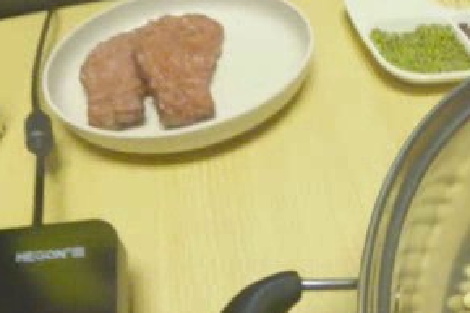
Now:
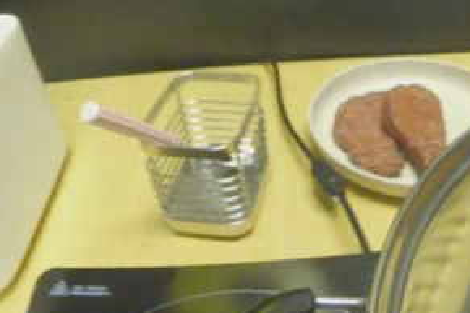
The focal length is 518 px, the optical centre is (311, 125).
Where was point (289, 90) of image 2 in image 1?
[53, 35]
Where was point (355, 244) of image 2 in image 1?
[57, 208]
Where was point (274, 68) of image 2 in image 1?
[53, 14]
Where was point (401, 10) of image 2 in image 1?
out of view
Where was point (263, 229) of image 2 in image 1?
out of view
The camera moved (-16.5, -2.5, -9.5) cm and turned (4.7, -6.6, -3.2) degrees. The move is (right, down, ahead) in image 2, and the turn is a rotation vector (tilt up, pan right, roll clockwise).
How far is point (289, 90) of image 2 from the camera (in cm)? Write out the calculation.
Match in image 1: (53, 35)
Lens distortion: too large to triangulate
Depth: about 60.6 cm
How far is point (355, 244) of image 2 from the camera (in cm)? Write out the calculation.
Match in image 1: (57, 208)
Lens distortion: too large to triangulate
Depth: about 40.6 cm
